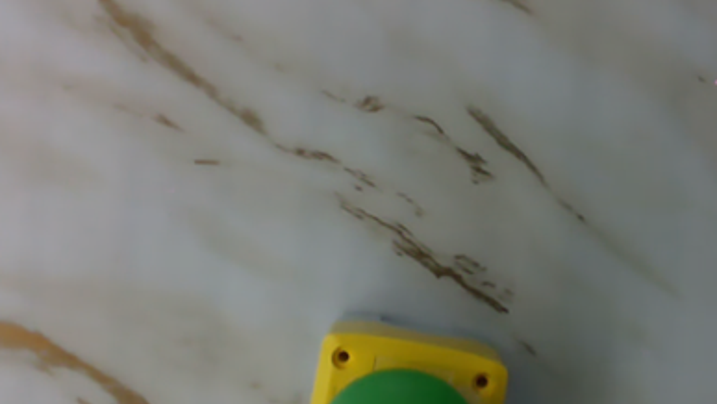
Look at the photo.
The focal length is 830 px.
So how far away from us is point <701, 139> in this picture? Estimated at 34.9 cm.
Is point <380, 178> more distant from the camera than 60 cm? No
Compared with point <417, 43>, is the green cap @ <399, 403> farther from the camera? No
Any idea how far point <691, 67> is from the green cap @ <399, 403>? Around 20.5 cm.
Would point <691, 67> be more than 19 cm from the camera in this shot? Yes
